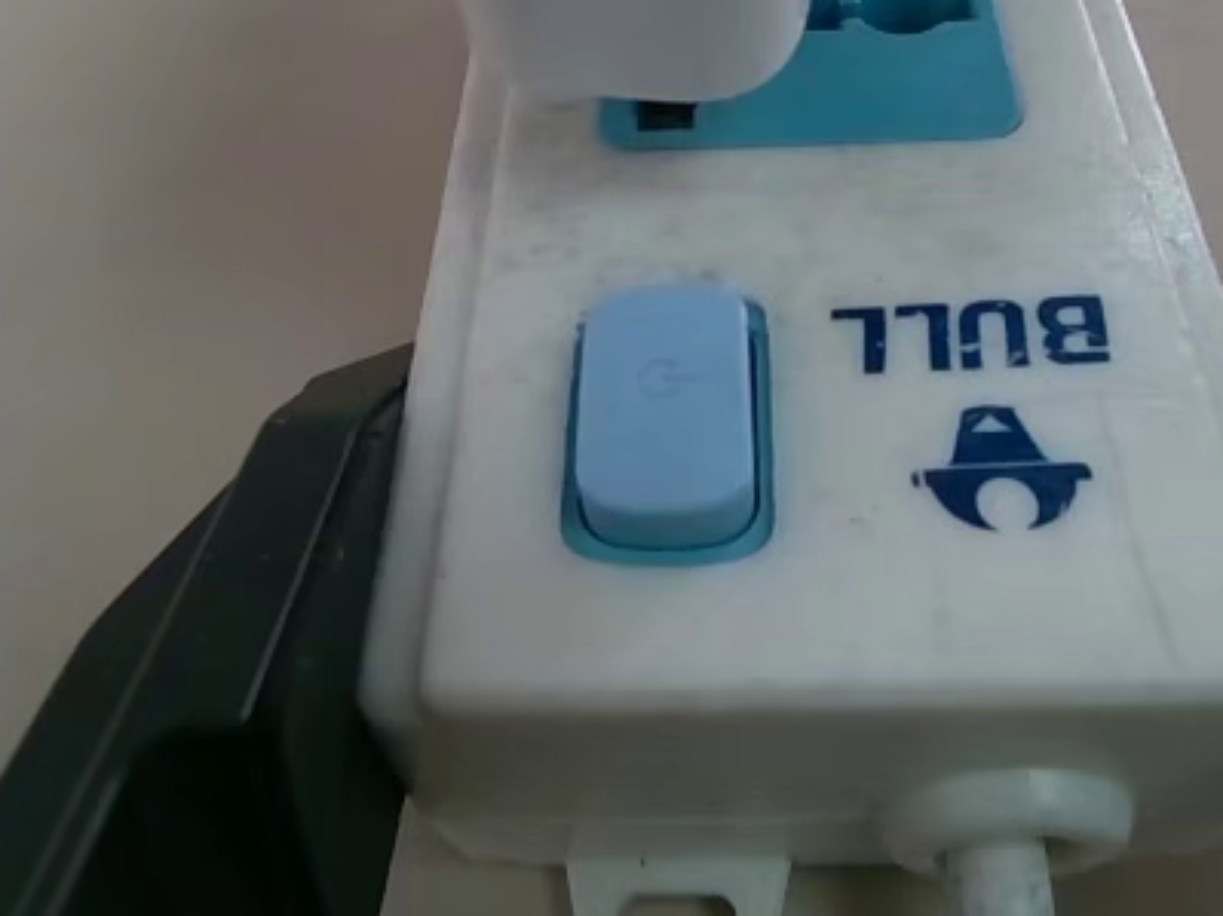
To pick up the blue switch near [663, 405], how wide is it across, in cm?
1.1 centimetres
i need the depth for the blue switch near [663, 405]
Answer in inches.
2.9 inches
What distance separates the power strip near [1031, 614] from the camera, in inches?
2.7 inches
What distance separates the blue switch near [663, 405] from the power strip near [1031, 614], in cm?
2.4 centimetres
